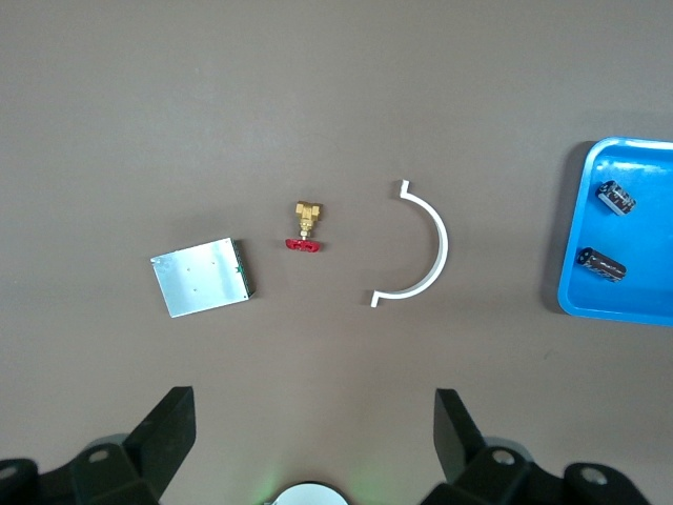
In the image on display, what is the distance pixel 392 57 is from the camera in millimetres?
583

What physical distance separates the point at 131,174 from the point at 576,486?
68.1 cm

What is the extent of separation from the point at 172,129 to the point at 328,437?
1.842ft

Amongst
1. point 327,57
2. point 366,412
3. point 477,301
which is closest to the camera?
point 327,57

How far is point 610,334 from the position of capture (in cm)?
64.6

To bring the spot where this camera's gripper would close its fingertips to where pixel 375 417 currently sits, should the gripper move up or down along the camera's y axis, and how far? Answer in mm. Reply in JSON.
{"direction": "down", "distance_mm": 210}

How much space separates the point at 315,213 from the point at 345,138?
12.0 cm

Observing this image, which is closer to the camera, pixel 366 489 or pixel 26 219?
pixel 26 219

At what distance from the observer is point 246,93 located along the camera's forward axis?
0.600 m

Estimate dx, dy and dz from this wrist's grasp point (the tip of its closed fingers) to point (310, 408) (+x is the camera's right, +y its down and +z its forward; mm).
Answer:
(-39, 196, 528)

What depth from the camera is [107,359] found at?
690mm

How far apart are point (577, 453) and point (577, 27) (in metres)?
0.672

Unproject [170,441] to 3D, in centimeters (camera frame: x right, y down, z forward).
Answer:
(-5.4, 5.9, 13.0)

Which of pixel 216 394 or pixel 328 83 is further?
pixel 216 394

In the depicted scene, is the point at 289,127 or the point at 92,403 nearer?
the point at 289,127

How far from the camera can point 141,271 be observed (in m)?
0.659

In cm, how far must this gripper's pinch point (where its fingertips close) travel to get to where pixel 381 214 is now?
48.4

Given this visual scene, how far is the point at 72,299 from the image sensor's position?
67.2cm

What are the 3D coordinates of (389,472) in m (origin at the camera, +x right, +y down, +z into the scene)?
(0.087, 0.378, 0.709)

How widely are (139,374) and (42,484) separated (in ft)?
2.189

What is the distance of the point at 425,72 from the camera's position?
1.918 ft

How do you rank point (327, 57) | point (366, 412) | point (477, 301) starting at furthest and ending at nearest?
point (366, 412) → point (477, 301) → point (327, 57)

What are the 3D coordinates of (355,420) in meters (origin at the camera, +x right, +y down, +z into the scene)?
(0.027, 0.278, 0.693)

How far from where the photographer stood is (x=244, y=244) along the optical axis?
643 mm

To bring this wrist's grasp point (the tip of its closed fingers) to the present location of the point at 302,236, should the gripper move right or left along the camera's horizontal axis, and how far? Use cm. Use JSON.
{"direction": "left", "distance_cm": 4.6}

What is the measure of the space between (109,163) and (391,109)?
440mm

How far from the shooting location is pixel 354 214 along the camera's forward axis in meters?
0.627
